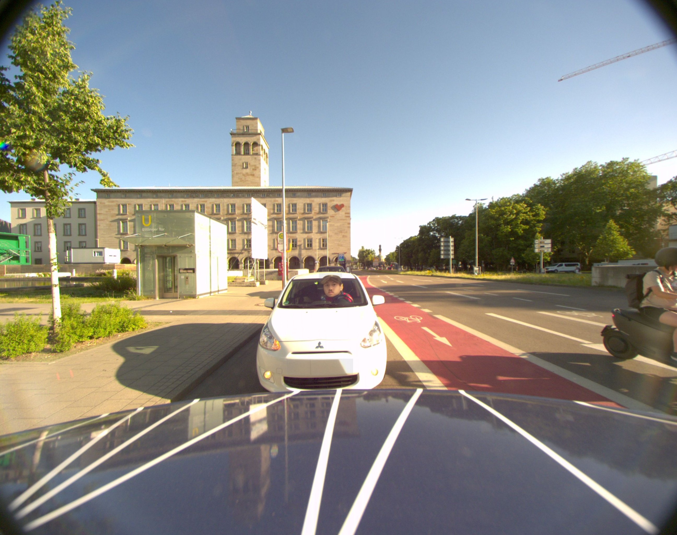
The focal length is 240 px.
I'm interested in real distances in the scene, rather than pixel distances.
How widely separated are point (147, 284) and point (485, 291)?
17688 millimetres

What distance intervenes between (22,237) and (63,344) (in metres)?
72.7

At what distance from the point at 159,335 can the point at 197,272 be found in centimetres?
636

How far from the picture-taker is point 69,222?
191 ft

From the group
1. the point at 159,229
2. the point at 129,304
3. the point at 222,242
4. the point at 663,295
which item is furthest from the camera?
the point at 222,242

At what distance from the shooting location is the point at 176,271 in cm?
1125

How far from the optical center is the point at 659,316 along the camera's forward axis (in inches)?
121

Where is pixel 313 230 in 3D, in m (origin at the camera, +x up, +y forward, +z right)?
(9.42, 55.91, -6.28)

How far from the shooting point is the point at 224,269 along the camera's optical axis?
14.4 m

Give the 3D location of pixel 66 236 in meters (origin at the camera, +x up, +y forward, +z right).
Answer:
(8.18, 58.27, -66.97)

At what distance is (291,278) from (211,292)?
15.3 metres

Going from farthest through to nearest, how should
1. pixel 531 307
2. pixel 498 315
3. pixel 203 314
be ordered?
pixel 531 307, pixel 203 314, pixel 498 315

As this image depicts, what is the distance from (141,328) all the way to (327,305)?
5164mm

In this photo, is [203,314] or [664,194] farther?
[664,194]

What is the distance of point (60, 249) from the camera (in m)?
58.3

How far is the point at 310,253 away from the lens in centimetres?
5600

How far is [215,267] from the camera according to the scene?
1337cm

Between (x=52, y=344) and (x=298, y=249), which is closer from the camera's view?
(x=52, y=344)

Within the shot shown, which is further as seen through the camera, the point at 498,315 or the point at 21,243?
the point at 21,243

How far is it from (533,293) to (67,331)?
56.1ft

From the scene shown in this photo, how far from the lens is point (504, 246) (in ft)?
182

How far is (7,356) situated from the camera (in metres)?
3.84

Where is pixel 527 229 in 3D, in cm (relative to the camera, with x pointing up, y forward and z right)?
(933, 5435, 4285)
